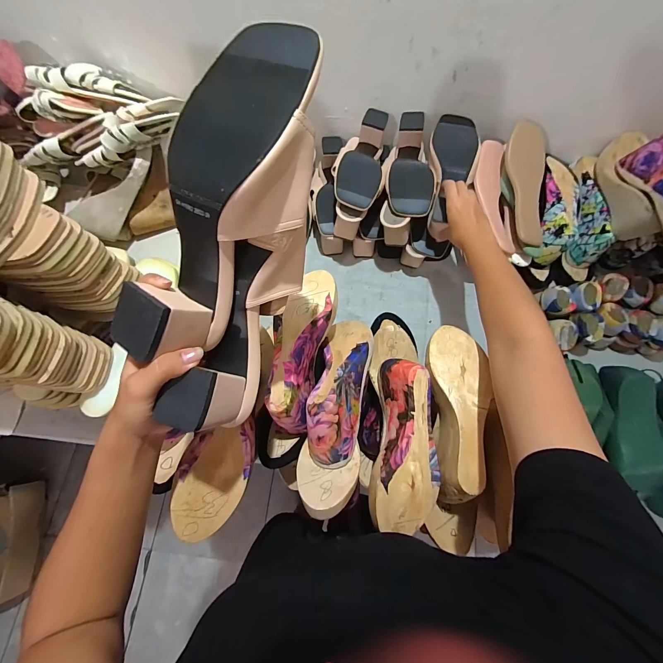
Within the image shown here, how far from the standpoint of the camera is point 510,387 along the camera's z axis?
303mm

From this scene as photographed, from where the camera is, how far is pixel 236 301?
0.260 m

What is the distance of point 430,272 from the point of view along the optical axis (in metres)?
0.702

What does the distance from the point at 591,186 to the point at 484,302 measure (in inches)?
18.92

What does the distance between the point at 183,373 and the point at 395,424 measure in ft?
0.901

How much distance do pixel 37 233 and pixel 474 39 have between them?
0.686 m

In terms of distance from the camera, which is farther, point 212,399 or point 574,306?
point 574,306

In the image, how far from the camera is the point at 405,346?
0.508 m

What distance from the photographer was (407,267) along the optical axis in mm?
701

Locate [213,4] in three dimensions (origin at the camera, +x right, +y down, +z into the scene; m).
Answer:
(-0.190, -0.528, 0.508)

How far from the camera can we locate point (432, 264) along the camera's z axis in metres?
0.701

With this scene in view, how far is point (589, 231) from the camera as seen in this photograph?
653 millimetres

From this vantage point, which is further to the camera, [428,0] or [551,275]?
[551,275]

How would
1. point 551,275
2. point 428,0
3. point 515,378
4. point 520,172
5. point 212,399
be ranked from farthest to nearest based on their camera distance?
point 551,275 > point 520,172 > point 428,0 > point 515,378 > point 212,399

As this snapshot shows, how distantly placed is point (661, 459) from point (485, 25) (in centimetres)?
75.9

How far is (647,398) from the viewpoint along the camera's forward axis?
20.40 inches

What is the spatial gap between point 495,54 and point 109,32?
2.263ft

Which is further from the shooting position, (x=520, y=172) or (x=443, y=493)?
(x=520, y=172)

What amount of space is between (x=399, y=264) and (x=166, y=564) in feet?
4.569

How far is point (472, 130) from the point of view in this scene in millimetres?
583

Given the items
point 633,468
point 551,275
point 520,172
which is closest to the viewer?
point 633,468

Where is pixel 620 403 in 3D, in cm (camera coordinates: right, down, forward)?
(48.8, 12.2, 53.0)

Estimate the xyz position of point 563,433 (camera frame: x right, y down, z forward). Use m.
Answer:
(0.191, 0.085, 0.259)
